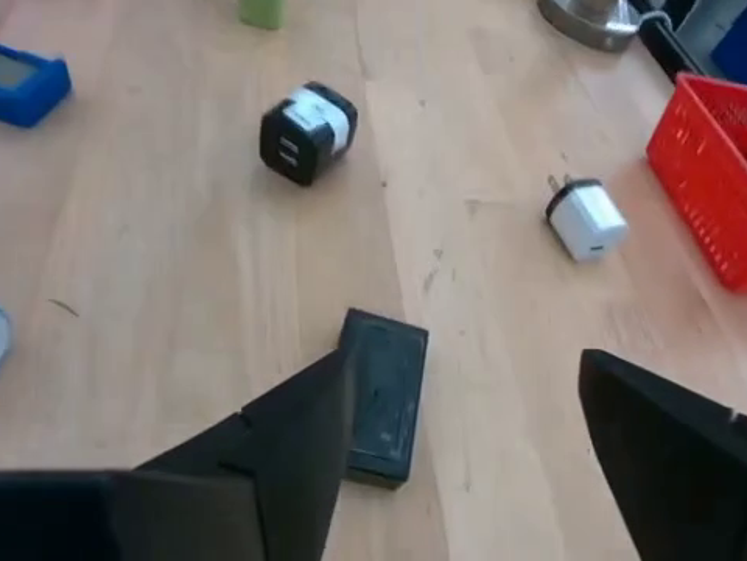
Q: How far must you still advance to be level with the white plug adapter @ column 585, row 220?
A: 0.165 m.
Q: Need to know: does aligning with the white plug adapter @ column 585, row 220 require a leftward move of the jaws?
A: No.
